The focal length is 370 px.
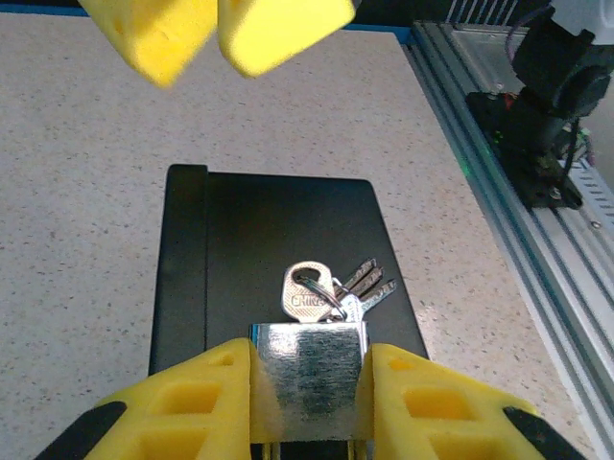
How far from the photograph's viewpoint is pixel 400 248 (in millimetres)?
359

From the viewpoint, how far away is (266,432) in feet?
0.264

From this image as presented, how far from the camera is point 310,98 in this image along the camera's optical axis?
0.484m

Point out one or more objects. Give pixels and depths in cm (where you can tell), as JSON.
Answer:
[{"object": "speckled table", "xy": [86, 143], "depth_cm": 39.6}, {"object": "padlock", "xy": [307, 379], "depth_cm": 8.4}, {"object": "key", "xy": [307, 293], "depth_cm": 10.1}, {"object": "black box", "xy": [250, 231], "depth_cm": 13.7}, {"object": "ring", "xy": [328, 297]}]

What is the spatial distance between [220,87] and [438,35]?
1.289 feet

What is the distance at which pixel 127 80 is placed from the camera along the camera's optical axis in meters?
0.466

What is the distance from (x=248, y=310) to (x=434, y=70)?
22.58 inches

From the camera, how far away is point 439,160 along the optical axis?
44.0 cm

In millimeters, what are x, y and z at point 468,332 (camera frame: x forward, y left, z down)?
(315, -137, 87)

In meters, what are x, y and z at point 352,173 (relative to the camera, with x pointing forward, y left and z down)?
(0.412, -0.050, -0.061)

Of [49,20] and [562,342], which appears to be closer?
[562,342]

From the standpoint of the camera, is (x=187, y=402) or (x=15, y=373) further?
(x=15, y=373)

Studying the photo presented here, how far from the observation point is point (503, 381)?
0.962 feet

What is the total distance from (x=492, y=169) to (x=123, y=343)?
1.390ft

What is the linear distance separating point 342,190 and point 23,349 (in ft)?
0.885

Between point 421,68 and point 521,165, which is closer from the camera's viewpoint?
point 521,165

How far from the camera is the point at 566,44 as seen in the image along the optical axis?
0.346m

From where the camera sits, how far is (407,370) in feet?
0.252
